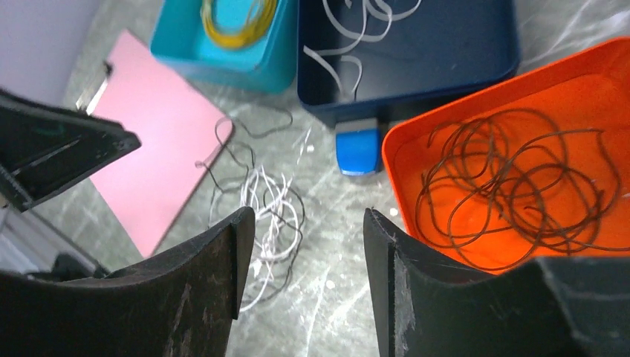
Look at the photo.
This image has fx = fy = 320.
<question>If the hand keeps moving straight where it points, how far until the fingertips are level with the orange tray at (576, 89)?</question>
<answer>13.9 centimetres</answer>
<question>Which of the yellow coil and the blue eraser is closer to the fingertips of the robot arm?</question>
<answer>The blue eraser</answer>
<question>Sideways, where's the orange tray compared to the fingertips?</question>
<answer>21.1 centimetres right</answer>
